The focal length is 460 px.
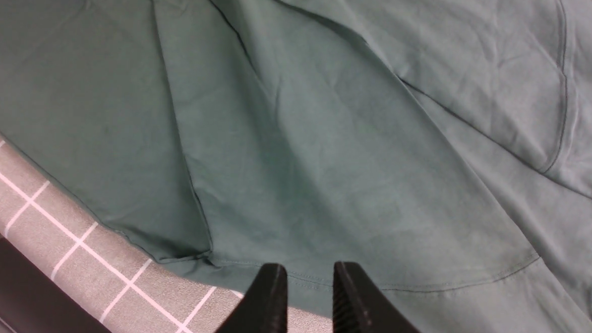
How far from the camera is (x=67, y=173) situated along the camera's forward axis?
333 mm

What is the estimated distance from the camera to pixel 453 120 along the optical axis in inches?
13.92

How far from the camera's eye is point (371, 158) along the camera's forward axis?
1.122 ft

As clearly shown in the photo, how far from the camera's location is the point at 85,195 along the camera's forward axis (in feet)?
1.08

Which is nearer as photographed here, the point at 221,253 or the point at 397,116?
the point at 221,253

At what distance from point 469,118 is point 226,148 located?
0.19m

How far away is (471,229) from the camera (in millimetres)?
333

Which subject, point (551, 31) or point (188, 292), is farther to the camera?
point (551, 31)

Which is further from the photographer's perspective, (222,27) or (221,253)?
(222,27)

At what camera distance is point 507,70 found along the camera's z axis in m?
0.36

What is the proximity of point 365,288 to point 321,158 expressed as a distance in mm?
244

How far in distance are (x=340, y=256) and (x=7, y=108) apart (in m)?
0.27

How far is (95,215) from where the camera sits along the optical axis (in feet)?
1.07

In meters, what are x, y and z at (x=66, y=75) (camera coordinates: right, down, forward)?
(-0.174, -0.069, 0.350)

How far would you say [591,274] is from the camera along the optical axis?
0.33m

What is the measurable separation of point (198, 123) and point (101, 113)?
0.241ft

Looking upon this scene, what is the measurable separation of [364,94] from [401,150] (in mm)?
52

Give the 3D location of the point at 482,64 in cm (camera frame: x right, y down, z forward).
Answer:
(14.6, -8.0, 36.3)

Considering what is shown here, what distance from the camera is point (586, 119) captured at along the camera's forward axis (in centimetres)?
35.6

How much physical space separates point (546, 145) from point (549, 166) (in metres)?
0.02

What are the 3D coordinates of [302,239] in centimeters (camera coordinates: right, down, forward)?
(0.5, 5.2, 32.6)
